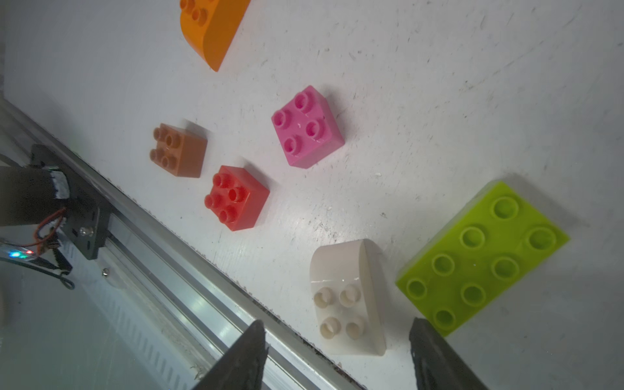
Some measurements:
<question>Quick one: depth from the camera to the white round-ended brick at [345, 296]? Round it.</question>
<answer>11 cm</answer>
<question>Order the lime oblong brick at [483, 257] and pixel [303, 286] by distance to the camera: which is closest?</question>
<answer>the lime oblong brick at [483, 257]</answer>
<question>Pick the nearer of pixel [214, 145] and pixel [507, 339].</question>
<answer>pixel [507, 339]</answer>
